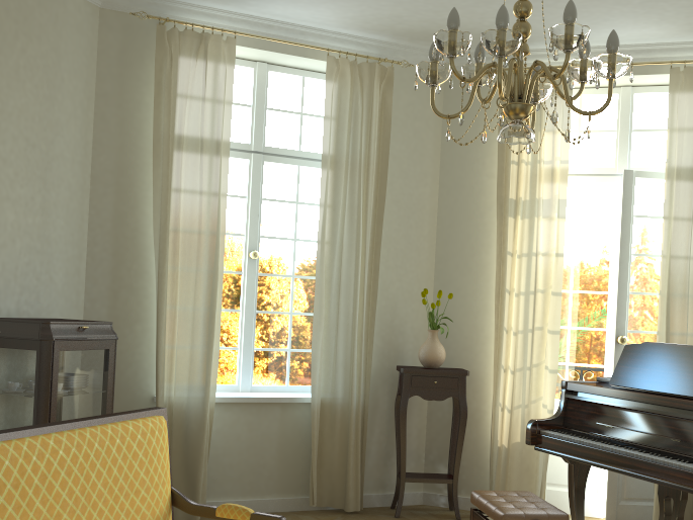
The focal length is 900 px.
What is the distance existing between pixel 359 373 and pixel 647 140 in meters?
2.89

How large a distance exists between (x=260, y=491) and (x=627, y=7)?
423 cm

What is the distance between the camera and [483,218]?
7.09 meters

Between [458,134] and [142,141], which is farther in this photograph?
[458,134]

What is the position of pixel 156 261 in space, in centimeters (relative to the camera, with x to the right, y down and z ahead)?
(-129, 1, 617)

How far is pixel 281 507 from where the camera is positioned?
6.62 metres

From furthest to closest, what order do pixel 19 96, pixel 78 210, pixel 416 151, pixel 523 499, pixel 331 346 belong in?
pixel 416 151
pixel 331 346
pixel 78 210
pixel 19 96
pixel 523 499

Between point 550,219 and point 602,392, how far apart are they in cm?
185

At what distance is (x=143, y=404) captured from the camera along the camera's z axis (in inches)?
247

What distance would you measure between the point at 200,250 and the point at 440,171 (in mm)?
2133

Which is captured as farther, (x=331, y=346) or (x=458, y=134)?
(x=458, y=134)

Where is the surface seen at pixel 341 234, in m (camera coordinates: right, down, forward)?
(-0.04, -0.19, 6.73)

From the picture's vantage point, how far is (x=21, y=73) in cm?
556

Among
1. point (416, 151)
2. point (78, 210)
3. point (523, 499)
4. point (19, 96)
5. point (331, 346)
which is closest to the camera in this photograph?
point (523, 499)

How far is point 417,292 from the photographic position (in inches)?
281

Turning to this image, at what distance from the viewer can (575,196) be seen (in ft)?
23.4

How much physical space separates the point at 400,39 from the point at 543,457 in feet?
11.0

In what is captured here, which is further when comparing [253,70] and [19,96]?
[253,70]

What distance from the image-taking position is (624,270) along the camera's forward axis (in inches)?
262

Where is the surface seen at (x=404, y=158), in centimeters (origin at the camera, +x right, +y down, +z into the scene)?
(46, -80, 713)

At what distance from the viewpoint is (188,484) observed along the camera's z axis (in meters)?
6.14

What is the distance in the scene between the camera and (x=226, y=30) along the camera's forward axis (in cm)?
640

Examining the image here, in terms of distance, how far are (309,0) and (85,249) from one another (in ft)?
7.41
